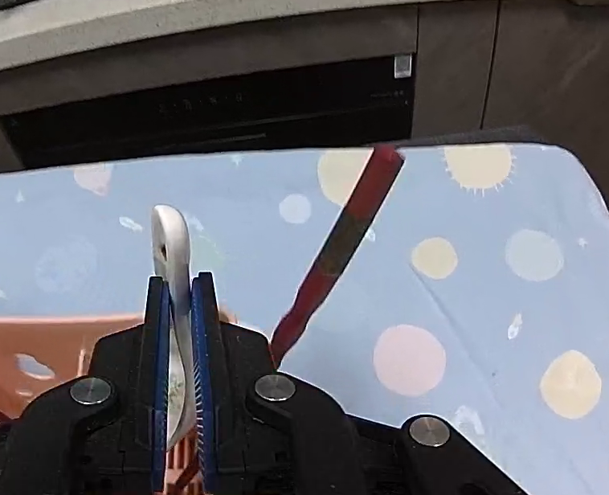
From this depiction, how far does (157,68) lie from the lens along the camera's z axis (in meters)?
0.56

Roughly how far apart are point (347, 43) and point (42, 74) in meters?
0.39

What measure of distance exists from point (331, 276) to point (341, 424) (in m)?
0.07

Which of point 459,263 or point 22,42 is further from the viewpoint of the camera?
point 22,42

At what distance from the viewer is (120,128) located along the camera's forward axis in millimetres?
633

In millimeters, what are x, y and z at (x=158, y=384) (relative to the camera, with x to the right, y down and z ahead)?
(-25, 25, 85)

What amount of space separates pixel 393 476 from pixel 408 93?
64.6cm

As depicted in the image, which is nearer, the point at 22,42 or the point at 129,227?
the point at 129,227

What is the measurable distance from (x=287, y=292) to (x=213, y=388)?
0.25 metres

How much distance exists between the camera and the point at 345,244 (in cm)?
13.8

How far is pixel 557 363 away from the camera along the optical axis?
29.2 cm

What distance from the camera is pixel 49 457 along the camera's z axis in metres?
0.06

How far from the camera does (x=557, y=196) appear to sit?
1.222 feet

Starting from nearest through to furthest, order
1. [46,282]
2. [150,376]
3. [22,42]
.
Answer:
1. [150,376]
2. [46,282]
3. [22,42]

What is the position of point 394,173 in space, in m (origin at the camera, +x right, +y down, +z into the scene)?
(0.024, -0.018, 0.127)

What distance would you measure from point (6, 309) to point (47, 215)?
0.09 metres

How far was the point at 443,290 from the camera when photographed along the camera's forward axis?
13.00 inches

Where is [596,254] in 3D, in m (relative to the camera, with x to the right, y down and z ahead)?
(0.230, 0.015, 0.341)

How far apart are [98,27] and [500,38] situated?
52.4 cm

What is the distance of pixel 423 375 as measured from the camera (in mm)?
295

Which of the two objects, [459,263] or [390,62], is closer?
[459,263]

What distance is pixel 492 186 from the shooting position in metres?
0.38

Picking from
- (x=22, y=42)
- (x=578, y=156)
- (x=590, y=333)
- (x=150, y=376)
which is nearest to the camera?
(x=150, y=376)
